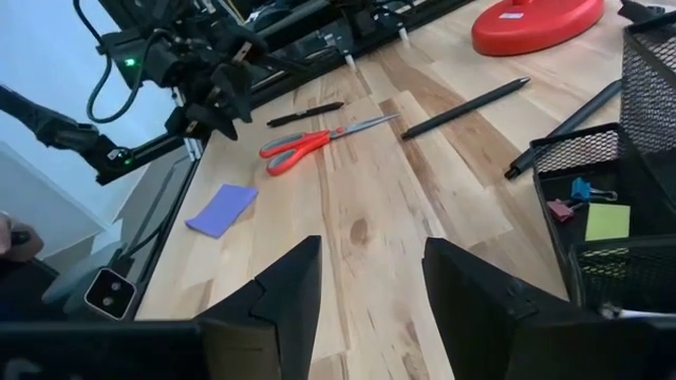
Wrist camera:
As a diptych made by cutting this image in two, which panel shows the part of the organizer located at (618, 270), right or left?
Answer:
right
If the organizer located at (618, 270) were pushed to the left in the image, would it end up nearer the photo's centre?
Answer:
yes
